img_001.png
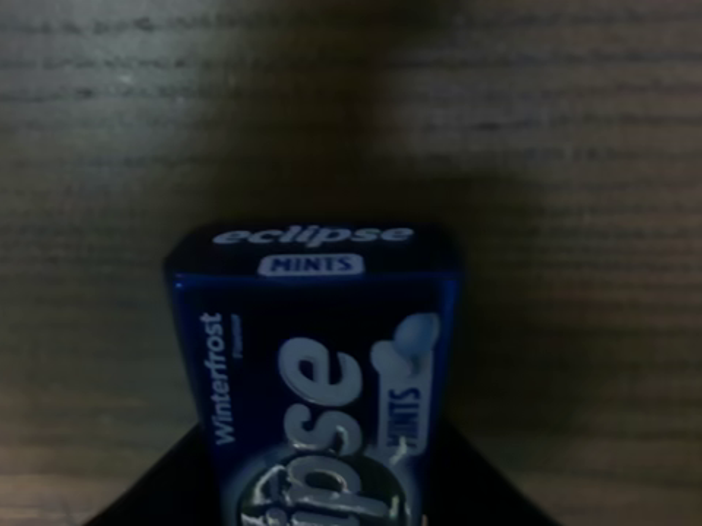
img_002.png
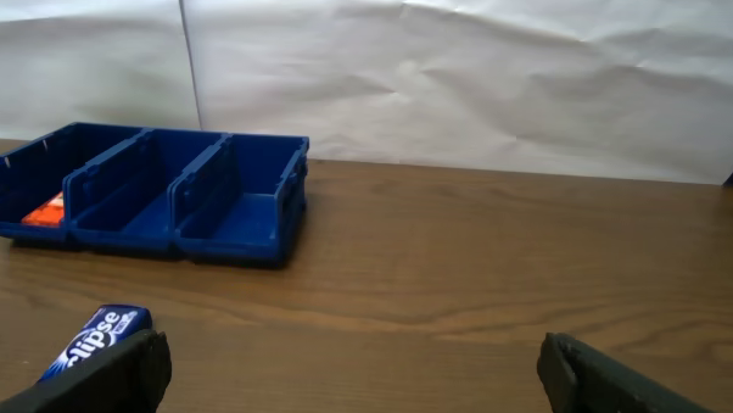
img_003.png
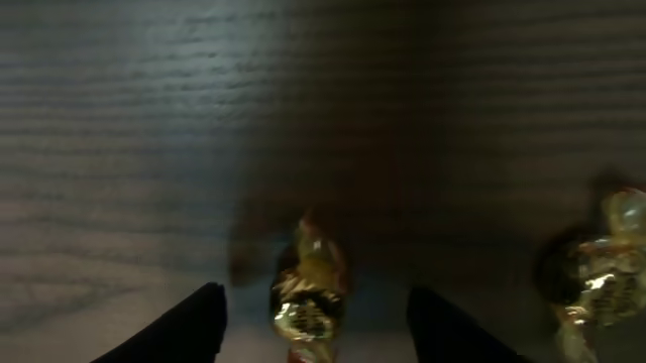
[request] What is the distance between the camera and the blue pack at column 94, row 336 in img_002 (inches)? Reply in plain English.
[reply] 10.7 inches from the camera.
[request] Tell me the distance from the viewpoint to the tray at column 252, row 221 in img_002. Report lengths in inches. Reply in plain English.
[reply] Close to 17.8 inches.
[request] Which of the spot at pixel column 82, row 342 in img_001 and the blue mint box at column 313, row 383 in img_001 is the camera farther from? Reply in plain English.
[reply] It's the spot at pixel column 82, row 342 in img_001.
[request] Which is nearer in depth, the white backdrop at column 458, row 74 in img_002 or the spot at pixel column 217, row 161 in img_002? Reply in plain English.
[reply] The spot at pixel column 217, row 161 in img_002, it seems.
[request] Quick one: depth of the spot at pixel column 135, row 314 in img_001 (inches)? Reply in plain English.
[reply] About 3.2 inches.
